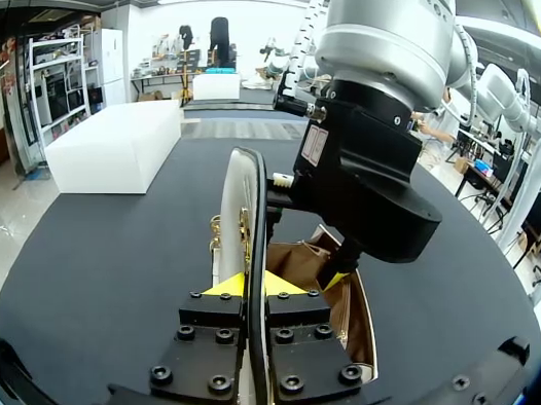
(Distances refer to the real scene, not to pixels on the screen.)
* **straight-line distance the spot at pixel [261, 33] to the spot at pixel [199, 90]:** 418.9 cm
* **depth reading for the spot at pixel [69, 188]:** 40.2 cm
* **depth to the spot at pixel [213, 204]:** 46.0 cm
* **the spot at pixel [136, 365] z-depth:** 17.8 cm
* **the spot at pixel [261, 33] camera depth:** 402.8 cm
* **the spot at pixel [283, 294] or the spot at pixel [173, 54] nearer camera:** the spot at pixel [283, 294]
